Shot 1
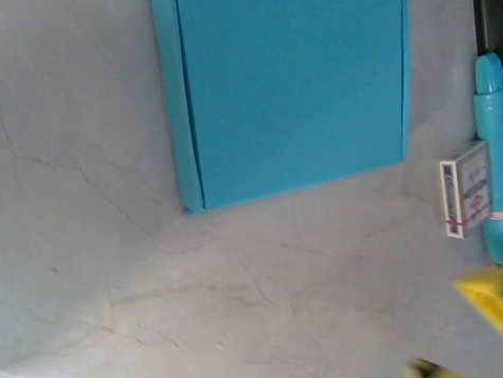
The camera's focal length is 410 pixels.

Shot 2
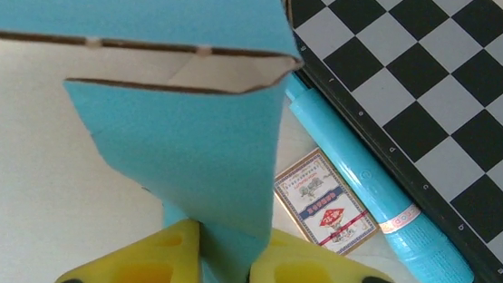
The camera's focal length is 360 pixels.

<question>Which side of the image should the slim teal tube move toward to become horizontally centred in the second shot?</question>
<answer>Left.</answer>
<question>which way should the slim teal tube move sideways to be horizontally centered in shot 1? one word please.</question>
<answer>Left.</answer>
